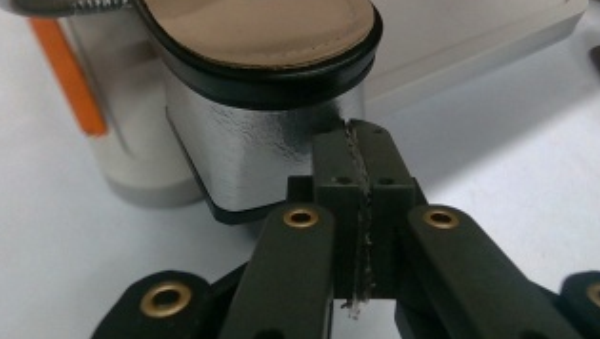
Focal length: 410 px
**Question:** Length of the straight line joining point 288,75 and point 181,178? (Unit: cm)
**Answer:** I'd say 6.5 cm.

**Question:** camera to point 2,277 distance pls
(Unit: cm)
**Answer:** About 12.1 cm from the camera.

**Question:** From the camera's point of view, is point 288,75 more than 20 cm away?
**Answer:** No.

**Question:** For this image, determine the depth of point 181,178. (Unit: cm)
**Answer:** Somewhere near 13.0 cm.

